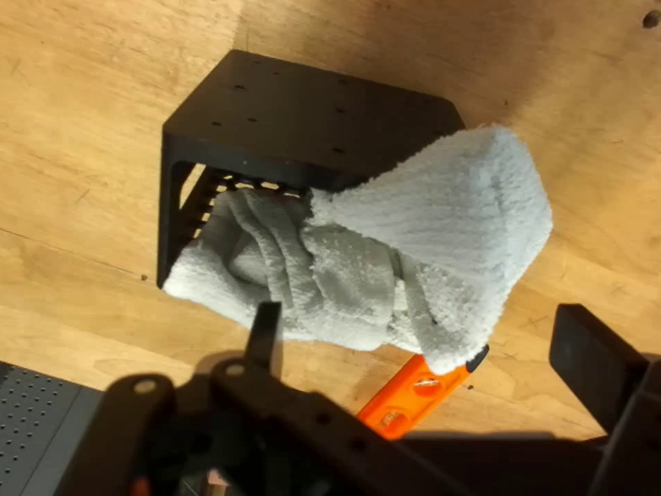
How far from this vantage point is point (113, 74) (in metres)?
0.307

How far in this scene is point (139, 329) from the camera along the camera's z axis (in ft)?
1.385

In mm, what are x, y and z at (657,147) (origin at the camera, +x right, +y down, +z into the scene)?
(204, -63, 320)

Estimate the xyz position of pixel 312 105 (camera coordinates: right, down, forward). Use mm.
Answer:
(-9, -69, 246)

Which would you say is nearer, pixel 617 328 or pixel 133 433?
pixel 133 433

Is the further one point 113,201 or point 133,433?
point 113,201

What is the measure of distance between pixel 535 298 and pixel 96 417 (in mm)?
354

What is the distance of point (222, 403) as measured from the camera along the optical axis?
110 mm

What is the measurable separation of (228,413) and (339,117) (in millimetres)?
166

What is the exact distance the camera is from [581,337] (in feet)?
0.470

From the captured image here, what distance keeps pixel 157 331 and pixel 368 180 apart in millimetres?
296

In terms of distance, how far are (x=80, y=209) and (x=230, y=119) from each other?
204 mm

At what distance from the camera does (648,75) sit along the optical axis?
0.297 metres

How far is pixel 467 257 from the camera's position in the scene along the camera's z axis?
176 mm

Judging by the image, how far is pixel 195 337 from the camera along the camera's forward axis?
426mm

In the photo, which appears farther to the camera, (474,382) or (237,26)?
(474,382)

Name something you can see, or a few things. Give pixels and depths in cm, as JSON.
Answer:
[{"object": "towel", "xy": [356, 269], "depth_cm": 22.0}]

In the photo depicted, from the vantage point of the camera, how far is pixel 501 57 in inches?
11.59
